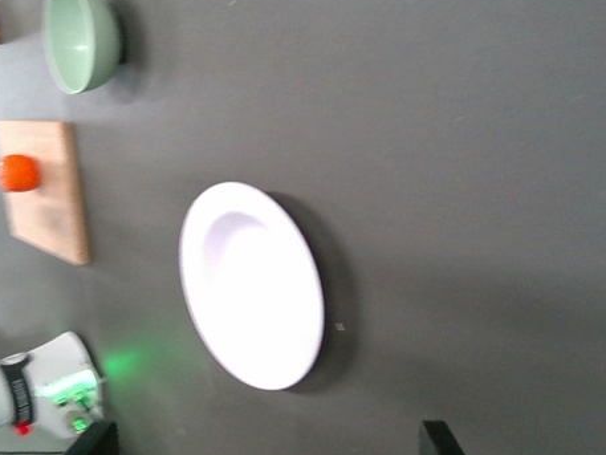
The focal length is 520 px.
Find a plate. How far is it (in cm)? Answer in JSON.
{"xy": [249, 275], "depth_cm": 55.6}
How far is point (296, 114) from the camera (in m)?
0.47
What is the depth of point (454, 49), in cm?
35.7
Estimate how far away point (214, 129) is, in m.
0.56
